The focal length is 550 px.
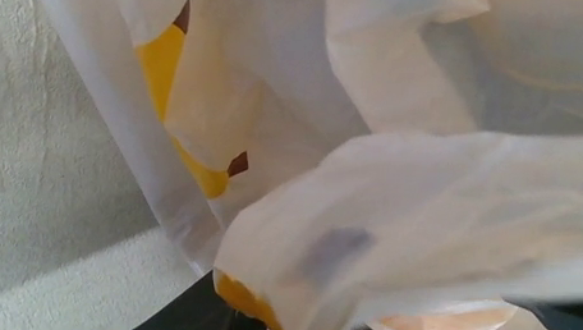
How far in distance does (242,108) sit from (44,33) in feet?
0.16

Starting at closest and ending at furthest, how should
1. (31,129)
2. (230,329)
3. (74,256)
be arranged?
(230,329) < (31,129) < (74,256)

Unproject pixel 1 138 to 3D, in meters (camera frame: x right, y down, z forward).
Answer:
(-0.066, -0.006, 0.127)

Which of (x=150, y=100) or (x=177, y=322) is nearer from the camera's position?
(x=177, y=322)

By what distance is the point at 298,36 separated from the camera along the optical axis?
0.455ft

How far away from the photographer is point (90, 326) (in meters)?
0.16

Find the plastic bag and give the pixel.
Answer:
[468,219]

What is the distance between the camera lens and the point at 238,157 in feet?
0.47

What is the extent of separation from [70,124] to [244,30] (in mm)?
48

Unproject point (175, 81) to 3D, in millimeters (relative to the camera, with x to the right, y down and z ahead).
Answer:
(-28, -20, 134)

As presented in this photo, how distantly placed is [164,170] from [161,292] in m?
0.04

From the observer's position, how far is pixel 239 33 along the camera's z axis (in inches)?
5.45

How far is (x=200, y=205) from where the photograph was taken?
0.16 meters

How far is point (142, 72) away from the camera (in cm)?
13.5

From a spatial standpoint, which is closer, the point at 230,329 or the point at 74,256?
the point at 230,329

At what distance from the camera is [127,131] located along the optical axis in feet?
0.46

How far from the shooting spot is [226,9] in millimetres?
135
